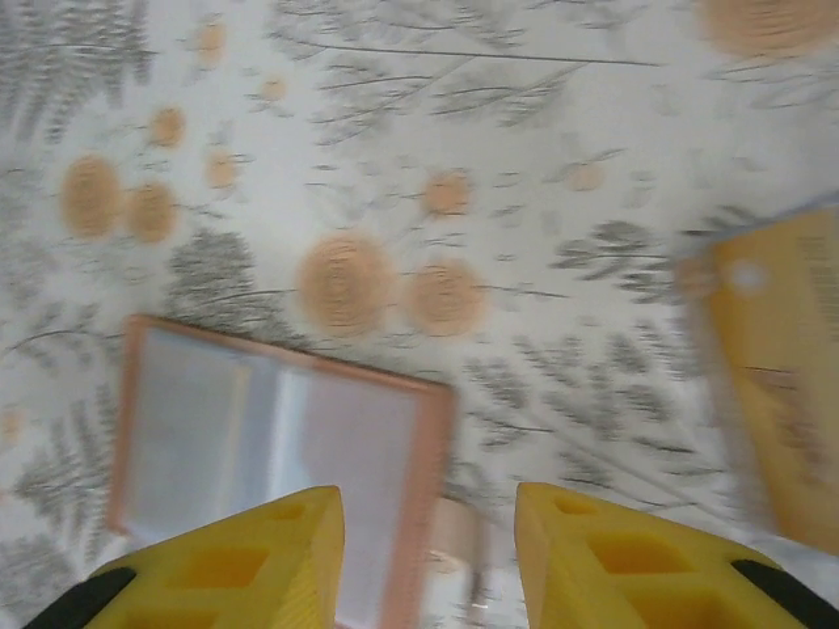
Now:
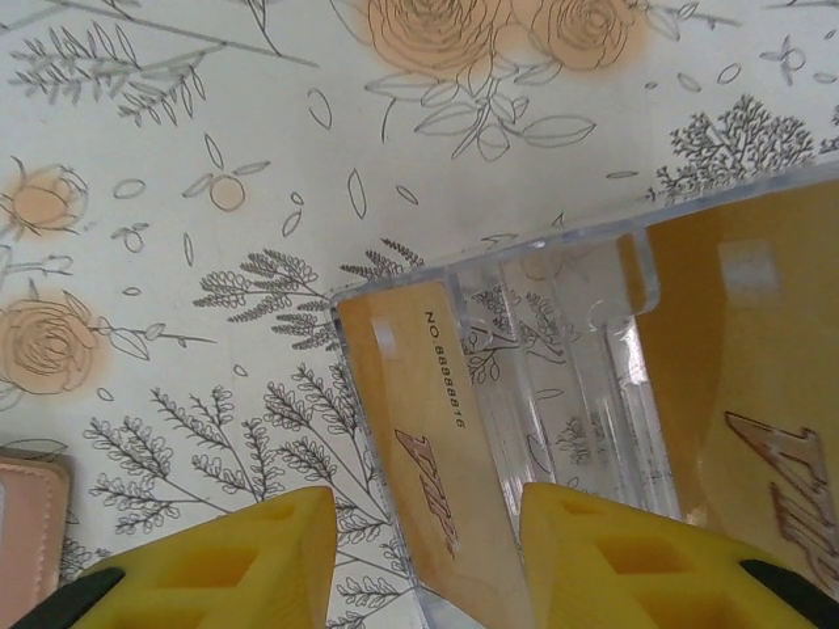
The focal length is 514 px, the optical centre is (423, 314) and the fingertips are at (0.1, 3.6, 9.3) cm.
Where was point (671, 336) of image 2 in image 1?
out of view
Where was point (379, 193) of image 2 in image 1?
[720, 165]
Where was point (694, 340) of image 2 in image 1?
out of view
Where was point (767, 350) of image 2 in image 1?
out of view
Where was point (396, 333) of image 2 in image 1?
[764, 271]
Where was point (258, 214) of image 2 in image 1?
[610, 192]
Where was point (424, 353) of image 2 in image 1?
[800, 283]
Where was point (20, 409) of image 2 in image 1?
[422, 347]
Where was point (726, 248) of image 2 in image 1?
out of view
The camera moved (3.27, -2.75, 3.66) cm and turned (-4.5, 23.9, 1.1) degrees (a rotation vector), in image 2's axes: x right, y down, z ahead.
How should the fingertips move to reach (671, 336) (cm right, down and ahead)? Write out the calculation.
In image 1: out of view, so can't triangulate
Depth by eye ≈ 9.5 cm
Right of the camera = (x - centre x) × depth / focal length = (671 - 423) × 9.5 / 514 = 4.6 cm
Down from the camera = (y - centre y) × depth / focal length = (336 - 314) × 9.5 / 514 = 0.4 cm
Offset = (right, down, depth) - fingertips = (4.6, 0.4, 9.5) - (0.1, 3.6, 9.3) = (4.5, -3.2, 0.2) cm
Between the fingers? no
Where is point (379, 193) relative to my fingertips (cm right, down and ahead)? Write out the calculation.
In image 1: (720, 165)
Lens distortion: small
Corrected for the turn = (720, 165) rotated by (4.5, -23.9, -1.1) degrees = (479, 139)
Parallax in x = 479 - 379 = 100 px
Pixels from centre = 479 - 423 = 56 px
Depth = (focal length × move right - pixels from centre × move ahead) / parallax = (514 × 3.27 - 56 × 3.66) / 100 = (1680.78 - 204.96) / 100 = 1475.82 / 100 = 14.8 cm
Right of the camera = (x - centre x) × depth / focal length = (379 - 423) × 14.8 / 514 = -1.3 cm
Down from the camera = (y - centre y) × depth / focal length = (193 - 314) × 14.8 / 514 = -3.5 cm
Offset = (right, down, depth) - fingertips = (-1.3, -3.5, 14.8) - (0.1, 3.6, 9.3) = (-1.4, -7.1, 5.5) cm
Between the fingers? no
